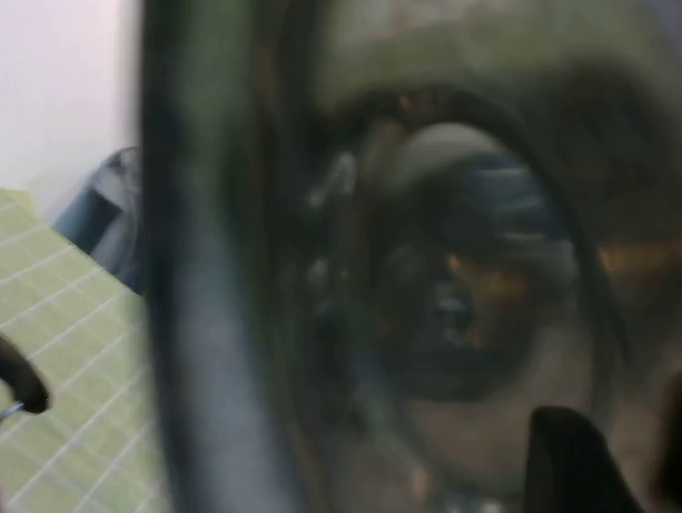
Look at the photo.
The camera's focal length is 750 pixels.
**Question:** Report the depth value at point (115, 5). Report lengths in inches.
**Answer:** 30 inches

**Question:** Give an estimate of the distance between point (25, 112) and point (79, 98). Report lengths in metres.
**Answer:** 0.09 metres

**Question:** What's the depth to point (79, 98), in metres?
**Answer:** 0.80 metres

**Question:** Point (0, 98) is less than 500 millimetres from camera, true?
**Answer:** no

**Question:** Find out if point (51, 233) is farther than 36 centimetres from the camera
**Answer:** yes

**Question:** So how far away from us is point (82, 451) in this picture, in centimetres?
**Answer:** 59 centimetres

